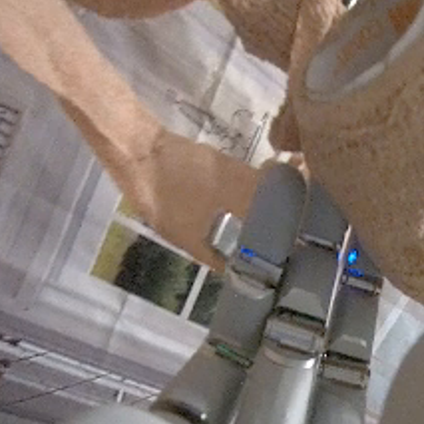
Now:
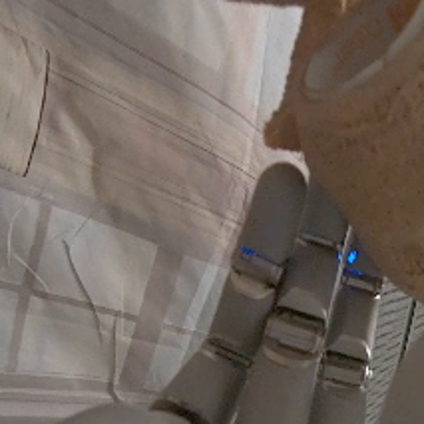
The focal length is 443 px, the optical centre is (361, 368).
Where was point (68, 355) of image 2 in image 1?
hidden
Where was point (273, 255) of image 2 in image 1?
moved
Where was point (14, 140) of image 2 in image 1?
hidden
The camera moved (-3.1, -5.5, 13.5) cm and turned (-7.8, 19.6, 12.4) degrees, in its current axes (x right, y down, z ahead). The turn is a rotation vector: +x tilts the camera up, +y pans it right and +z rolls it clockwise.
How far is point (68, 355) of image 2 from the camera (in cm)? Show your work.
In image 1: hidden, so can't triangulate
Estimated depth ≈ 51.0 cm
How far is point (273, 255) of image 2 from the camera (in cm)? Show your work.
In image 1: it moved, so can't triangulate
Estimated depth ≈ 12.1 cm
